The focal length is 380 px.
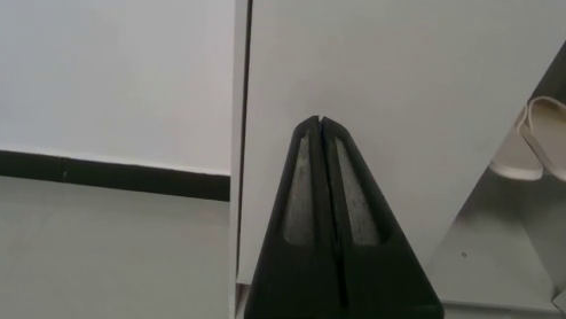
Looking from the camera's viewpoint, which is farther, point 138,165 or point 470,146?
point 138,165

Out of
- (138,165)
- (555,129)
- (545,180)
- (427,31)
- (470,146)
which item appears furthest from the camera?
(138,165)

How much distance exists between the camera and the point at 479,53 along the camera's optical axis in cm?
26.1

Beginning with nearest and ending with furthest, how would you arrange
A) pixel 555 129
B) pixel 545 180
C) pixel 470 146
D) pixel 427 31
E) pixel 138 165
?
pixel 427 31, pixel 470 146, pixel 555 129, pixel 545 180, pixel 138 165

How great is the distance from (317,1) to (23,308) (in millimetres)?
621

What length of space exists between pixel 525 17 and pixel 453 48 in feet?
0.16

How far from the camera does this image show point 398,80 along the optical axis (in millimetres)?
277

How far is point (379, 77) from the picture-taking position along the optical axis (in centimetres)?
27.5

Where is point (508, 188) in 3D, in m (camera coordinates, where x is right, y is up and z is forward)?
(0.398, -0.051, 0.654)

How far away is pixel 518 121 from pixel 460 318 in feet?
1.13

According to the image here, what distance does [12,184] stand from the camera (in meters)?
0.73

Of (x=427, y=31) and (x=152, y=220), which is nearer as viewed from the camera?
(x=427, y=31)

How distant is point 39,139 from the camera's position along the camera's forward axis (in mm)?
680

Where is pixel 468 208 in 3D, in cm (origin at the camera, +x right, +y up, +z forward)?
(31.2, -8.2, 63.0)

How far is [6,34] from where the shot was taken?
55.2cm

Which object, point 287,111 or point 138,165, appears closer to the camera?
point 287,111

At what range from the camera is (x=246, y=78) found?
0.902 ft

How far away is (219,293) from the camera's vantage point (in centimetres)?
61.9

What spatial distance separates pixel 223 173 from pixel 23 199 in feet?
1.25

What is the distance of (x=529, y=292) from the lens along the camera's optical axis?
1.742 feet

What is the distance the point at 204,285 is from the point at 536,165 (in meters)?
0.51

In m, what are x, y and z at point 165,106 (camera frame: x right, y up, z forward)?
(-0.196, 0.089, 0.620)

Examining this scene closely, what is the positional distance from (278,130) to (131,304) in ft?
1.46
